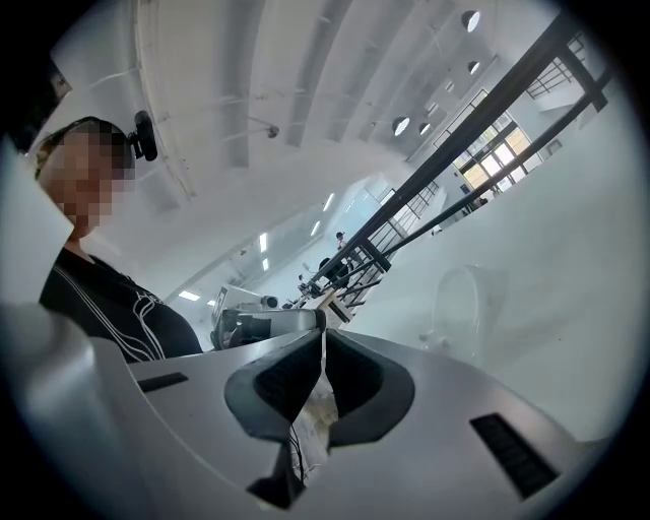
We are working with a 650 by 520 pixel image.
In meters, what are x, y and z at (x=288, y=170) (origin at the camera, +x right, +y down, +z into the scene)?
(-0.866, -2.145, 3.407)

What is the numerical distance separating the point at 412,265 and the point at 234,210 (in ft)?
10.179

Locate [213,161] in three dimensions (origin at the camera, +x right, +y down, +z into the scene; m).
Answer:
(-2.097, -1.820, 2.258)

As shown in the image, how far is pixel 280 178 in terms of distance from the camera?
3263 millimetres

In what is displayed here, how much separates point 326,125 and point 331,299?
4719 mm

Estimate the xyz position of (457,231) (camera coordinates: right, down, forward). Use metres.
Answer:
(0.506, -0.102, 0.472)

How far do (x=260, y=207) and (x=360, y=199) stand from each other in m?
4.912

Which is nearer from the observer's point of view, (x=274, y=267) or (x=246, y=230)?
(x=246, y=230)

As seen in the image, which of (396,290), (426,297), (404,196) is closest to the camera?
(426,297)

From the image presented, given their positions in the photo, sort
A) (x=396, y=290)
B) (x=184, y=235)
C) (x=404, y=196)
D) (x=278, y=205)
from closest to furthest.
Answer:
1. (x=396, y=290)
2. (x=404, y=196)
3. (x=184, y=235)
4. (x=278, y=205)

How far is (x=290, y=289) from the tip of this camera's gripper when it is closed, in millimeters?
6727

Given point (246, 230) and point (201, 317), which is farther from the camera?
point (201, 317)

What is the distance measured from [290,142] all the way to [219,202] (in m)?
2.437

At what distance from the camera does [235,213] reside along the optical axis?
2.654m

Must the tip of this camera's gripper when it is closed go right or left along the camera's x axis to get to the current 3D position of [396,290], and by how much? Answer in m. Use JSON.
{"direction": "right", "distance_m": 0.269}

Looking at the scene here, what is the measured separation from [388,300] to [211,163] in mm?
3496

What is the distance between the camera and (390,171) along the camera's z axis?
5.672 m

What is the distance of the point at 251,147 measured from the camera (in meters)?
2.642

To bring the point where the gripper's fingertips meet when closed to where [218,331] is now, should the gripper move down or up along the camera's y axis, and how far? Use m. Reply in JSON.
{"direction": "down", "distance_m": 0.054}

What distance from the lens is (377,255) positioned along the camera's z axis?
116.3 cm

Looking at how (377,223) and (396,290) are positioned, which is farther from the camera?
(377,223)

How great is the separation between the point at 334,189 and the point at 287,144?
1.729 m

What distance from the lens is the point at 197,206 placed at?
2345 mm

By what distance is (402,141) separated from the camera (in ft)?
18.372

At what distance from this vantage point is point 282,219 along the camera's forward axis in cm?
309.7

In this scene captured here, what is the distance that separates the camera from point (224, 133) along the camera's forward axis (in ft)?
6.581

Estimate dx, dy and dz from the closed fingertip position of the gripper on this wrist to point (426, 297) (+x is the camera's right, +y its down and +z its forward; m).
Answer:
(0.278, 0.052, 0.253)
